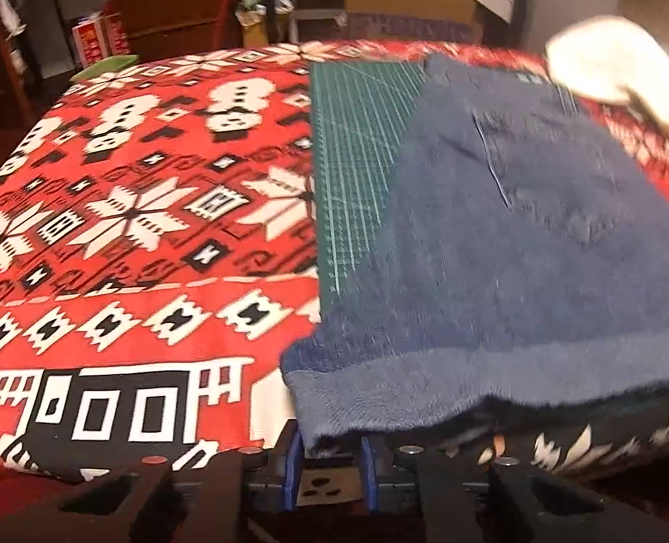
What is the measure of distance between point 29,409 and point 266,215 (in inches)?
7.59

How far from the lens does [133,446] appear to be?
17.8 cm

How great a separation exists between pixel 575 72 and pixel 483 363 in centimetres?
50.3

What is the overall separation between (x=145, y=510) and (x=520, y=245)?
9.57 inches

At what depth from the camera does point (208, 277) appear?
0.824ft

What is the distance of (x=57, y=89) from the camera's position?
5.710 ft

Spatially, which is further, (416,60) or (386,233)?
(416,60)

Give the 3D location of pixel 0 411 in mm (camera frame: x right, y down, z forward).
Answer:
(-190, 72, 186)

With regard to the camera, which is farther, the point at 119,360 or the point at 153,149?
the point at 153,149

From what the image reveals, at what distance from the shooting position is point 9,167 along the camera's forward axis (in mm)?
375

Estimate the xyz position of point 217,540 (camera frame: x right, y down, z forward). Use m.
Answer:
(-0.019, 0.043, 0.060)

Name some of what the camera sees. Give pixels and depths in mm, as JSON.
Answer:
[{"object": "green mat", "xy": [363, 154], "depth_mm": 338}]

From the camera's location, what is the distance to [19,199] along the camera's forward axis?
1.078ft

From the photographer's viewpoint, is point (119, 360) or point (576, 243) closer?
point (119, 360)

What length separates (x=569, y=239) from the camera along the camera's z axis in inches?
9.93

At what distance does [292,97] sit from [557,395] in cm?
36.9

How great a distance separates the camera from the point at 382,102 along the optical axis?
407mm

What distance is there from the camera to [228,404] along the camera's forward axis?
196 mm
